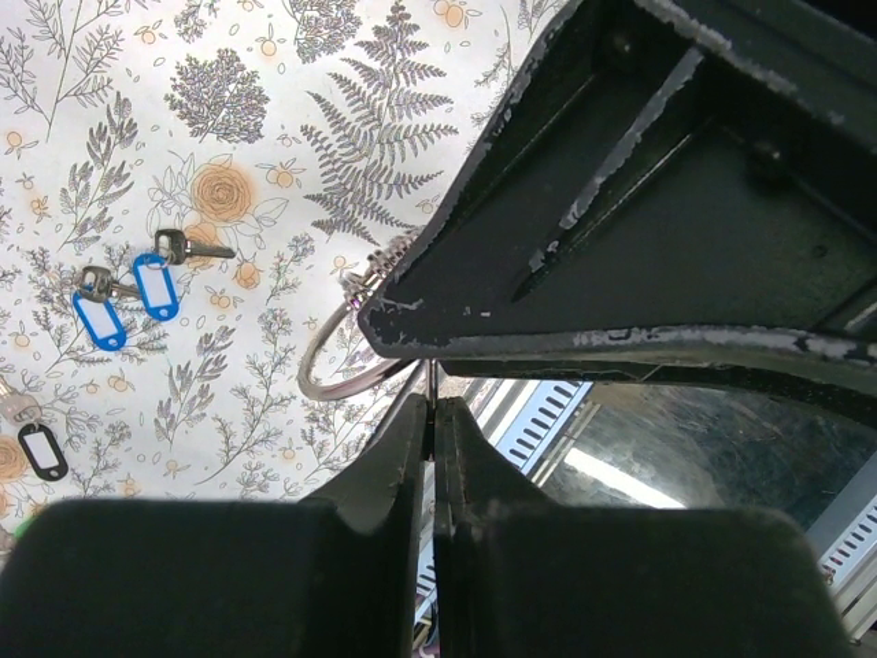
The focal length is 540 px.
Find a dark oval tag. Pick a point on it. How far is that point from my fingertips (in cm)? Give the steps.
Where the fingertips would meet: pixel (428, 403), depth ≈ 14.9 cm
Dark oval tag: pixel (37, 442), depth ≈ 38.8 cm
Ahead = object depth - fingertip depth = 38.8 - 14.9 = 23.9 cm
Right of the fingertips ≈ -29.4 cm
Down from the fingertips ≈ 6.0 cm
Straight-line distance = √(ahead² + right² + down²) = √(23.9² + (-29.4)² + 6.0²) = 38.4 cm
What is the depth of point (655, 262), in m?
0.09
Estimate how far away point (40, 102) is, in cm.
32.9
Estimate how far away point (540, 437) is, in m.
0.45
